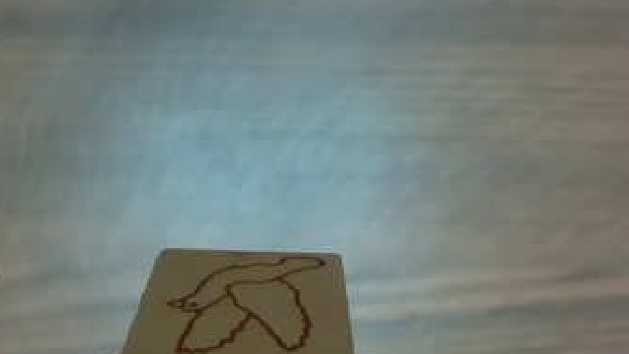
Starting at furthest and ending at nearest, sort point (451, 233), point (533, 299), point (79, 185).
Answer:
point (533, 299) > point (451, 233) > point (79, 185)

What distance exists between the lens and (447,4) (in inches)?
5.96

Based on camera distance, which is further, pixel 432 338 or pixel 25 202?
pixel 432 338

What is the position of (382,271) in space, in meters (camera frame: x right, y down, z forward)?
(0.022, 0.031, 0.204)

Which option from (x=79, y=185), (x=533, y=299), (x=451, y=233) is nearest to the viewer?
(x=79, y=185)

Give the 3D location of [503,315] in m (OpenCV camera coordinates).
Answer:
(0.065, 0.049, 0.221)

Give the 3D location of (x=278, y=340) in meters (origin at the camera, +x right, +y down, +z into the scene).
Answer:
(-0.005, 0.021, 0.080)

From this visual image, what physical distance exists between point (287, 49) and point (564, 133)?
0.081 m

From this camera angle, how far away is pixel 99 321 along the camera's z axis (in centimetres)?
21.0

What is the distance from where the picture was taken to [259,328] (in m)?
0.081

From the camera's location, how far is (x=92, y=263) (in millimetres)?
194

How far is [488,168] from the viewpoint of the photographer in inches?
7.17

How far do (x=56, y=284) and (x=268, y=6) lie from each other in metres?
0.121

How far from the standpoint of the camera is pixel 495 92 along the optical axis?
167mm

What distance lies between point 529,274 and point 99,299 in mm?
146

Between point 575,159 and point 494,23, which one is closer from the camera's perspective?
point 494,23

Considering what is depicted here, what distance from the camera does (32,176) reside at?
171 mm

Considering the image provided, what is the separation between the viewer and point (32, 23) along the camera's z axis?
0.471 feet

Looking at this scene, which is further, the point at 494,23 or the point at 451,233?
the point at 451,233

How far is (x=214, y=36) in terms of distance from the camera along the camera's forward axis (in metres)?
0.151

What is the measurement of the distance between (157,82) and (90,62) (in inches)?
0.71

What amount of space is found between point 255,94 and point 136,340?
0.309 feet

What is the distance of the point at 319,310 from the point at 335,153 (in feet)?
0.303
